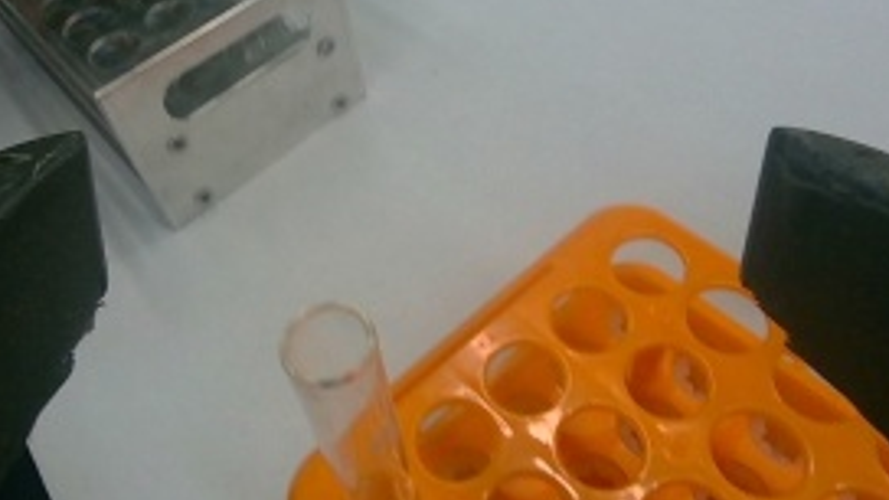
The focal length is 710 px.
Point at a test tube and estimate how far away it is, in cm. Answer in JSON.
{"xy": [331, 354], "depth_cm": 11.1}
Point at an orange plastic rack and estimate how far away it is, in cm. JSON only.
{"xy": [625, 429], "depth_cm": 15.6}
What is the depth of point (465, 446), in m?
0.164
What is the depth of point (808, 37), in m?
0.292
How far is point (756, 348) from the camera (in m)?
0.164
